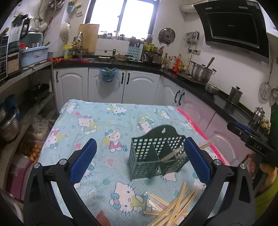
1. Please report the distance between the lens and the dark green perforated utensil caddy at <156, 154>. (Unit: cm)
From the viewpoint of this photo, the dark green perforated utensil caddy at <156, 154> is 26.0 cm away.
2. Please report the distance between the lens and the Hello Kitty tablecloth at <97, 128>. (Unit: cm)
The camera sees the Hello Kitty tablecloth at <97, 128> at a depth of 43.8 cm.
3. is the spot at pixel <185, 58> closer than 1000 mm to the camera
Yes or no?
No
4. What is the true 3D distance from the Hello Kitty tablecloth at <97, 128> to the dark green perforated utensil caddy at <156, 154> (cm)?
The Euclidean distance from the Hello Kitty tablecloth at <97, 128> to the dark green perforated utensil caddy at <156, 154> measures 29.0 cm.
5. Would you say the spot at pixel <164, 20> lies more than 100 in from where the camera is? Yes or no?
No
